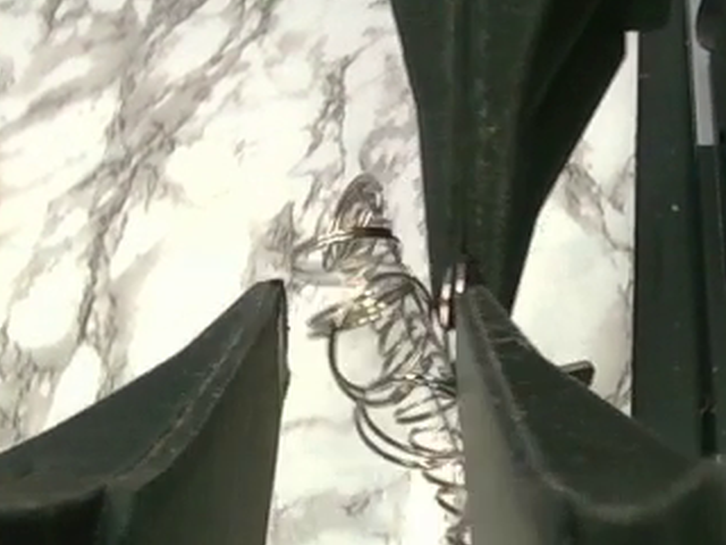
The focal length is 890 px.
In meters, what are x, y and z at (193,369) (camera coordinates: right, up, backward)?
(-0.020, -0.011, -0.107)

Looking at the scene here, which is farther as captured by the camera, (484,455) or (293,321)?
(293,321)

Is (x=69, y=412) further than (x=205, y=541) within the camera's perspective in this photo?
Yes

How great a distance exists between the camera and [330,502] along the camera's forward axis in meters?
0.428

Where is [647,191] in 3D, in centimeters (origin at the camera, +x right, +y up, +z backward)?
(16.9, 4.8, -51.6)

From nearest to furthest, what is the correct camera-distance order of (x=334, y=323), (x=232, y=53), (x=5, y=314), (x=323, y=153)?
(x=334, y=323), (x=5, y=314), (x=323, y=153), (x=232, y=53)

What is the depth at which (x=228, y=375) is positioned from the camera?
0.343 ft

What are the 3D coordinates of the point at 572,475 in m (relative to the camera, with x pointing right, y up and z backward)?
(0.017, -0.016, -0.073)

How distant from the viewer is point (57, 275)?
0.549m

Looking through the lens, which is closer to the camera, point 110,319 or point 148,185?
point 110,319

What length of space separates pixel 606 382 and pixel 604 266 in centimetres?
7.2

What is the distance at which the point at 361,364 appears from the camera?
0.473 meters

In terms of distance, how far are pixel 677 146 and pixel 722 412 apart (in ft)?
0.600

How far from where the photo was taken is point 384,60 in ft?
2.058

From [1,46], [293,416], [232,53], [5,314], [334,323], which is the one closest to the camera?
[293,416]

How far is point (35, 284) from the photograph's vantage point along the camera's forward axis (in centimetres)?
54.6

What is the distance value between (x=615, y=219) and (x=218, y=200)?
0.244 metres

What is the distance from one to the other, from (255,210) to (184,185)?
0.057m

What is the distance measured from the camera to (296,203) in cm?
55.3

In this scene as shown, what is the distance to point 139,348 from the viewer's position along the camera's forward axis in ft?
1.651

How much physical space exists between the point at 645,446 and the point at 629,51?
1.839ft

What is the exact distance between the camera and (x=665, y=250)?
487 millimetres
